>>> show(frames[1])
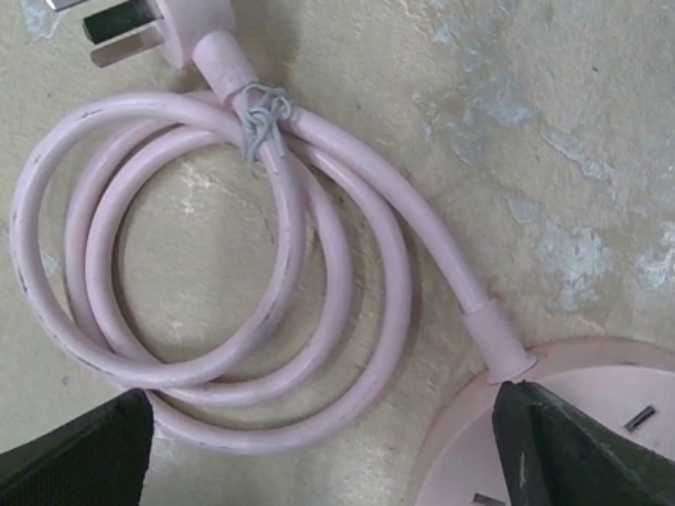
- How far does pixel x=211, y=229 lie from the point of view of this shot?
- 191 millimeters
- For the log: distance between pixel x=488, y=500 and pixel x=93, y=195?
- 137 millimeters
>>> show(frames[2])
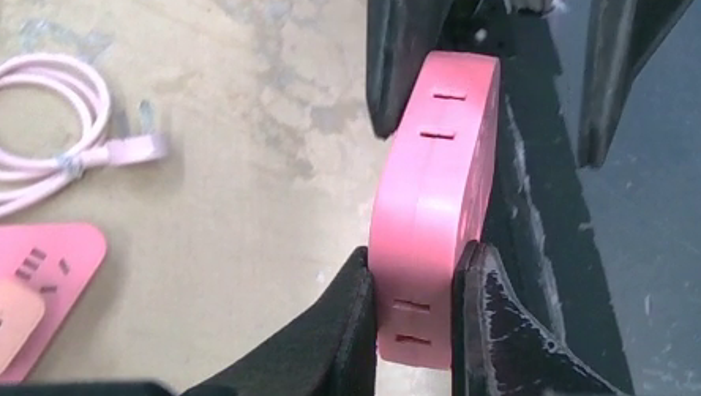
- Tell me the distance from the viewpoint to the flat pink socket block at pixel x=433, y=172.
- 128 millimeters
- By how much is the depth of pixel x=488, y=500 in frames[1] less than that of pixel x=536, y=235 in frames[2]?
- 339 millimeters
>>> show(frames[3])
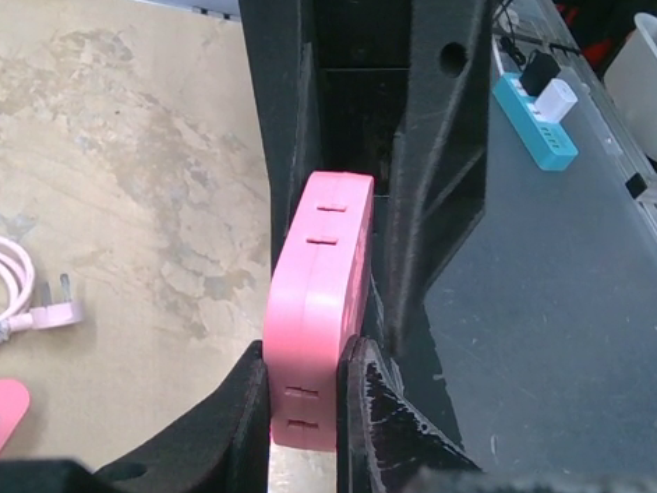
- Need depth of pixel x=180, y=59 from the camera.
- 689 millimeters
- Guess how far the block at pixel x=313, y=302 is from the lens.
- 124 millimeters
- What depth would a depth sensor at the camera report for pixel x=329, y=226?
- 141 millimeters
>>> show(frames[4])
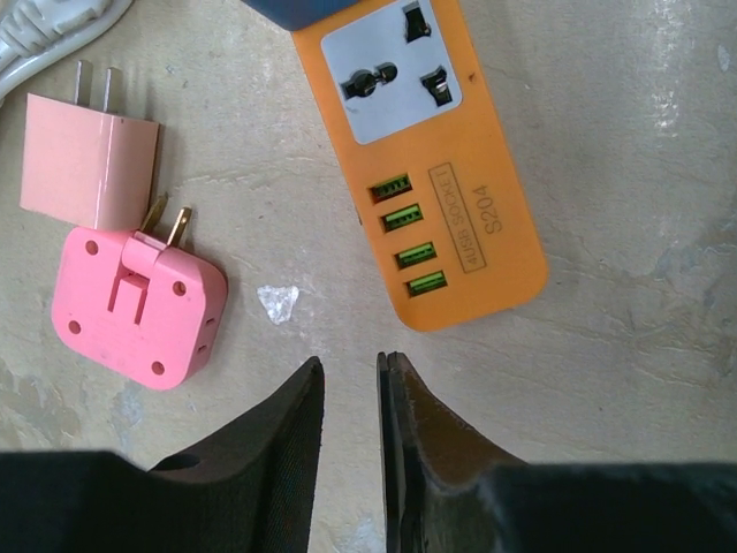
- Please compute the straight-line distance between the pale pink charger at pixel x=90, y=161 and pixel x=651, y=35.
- 194 millimeters
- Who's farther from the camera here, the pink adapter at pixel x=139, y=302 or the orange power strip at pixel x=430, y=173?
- the pink adapter
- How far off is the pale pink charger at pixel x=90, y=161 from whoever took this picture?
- 178 millimeters
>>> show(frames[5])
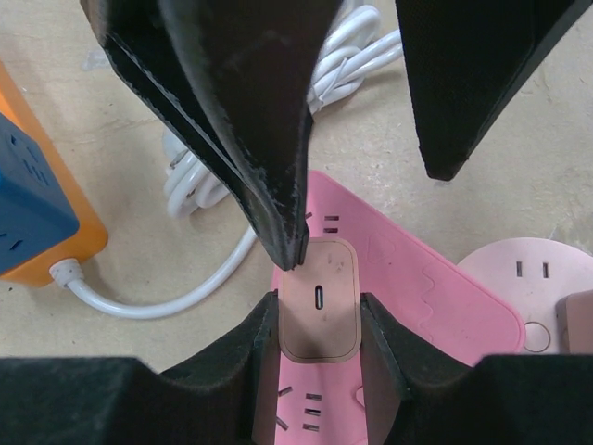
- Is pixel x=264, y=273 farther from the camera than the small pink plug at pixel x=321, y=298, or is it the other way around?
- pixel x=264, y=273
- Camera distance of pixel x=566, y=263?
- 204 millimeters
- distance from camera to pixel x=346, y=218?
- 200 millimeters
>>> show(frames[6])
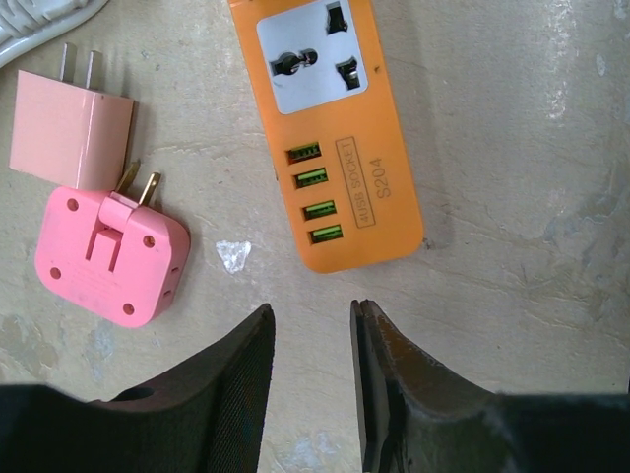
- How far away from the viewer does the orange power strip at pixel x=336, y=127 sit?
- 152 millimeters
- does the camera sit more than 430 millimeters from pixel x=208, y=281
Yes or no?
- no
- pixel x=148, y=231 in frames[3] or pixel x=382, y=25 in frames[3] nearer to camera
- pixel x=382, y=25 in frames[3]
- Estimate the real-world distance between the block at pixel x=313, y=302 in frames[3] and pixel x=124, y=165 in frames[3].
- 493 millimeters
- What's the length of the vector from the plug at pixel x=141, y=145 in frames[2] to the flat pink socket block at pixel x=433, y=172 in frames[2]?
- 339 millimeters
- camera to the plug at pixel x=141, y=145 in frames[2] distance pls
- 435 millimeters
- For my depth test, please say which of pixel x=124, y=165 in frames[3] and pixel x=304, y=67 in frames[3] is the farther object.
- pixel x=124, y=165 in frames[3]
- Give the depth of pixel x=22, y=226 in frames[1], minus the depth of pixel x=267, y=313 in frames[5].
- 73 millimeters
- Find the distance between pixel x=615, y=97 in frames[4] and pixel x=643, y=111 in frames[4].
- 10 millimeters
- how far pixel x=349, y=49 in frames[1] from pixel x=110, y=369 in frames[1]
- 111 millimeters
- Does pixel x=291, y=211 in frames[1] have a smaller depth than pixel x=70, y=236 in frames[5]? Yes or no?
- yes
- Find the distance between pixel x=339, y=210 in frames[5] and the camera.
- 202 millimeters
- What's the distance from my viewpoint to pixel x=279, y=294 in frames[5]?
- 135 millimeters
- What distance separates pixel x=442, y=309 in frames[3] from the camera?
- 589 millimeters
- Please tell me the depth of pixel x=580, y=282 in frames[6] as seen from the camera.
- 173 millimeters
